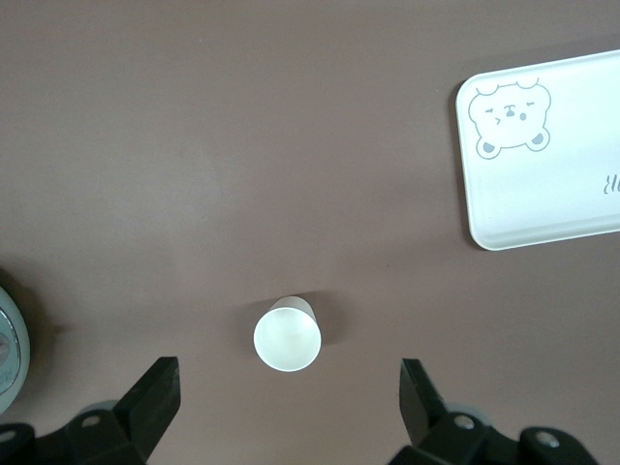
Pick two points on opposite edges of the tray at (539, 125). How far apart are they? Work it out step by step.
Physical size ≈ 22.3 cm
Edges: (536, 64), (556, 240)
Apparent size = sqrt((556 - 536)^2 + (240 - 64)^2) = 177 px
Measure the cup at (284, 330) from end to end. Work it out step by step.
Physical size ≈ 8.1 cm
Edges: (275, 303), (297, 369)
Apparent size = sqrt((297 - 275)^2 + (369 - 303)^2) = 70 px
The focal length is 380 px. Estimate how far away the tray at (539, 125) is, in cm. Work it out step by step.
Distance from the camera = focal length * physical size / apparent size = 380 * 22.3 / 177 = 47.9 cm
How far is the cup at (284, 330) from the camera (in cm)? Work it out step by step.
Distance from the camera = focal length * physical size / apparent size = 380 * 8.1 / 70 = 44.0 cm
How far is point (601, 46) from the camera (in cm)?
45.8
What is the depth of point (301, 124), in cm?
47.8
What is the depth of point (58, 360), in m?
0.527
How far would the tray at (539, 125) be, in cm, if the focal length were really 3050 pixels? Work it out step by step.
Distance from the camera = focal length * physical size / apparent size = 3050 * 22.3 / 177 = 384.3 cm
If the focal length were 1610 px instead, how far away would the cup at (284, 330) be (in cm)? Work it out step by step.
Distance from the camera = focal length * physical size / apparent size = 1610 * 8.1 / 70 = 186.3 cm
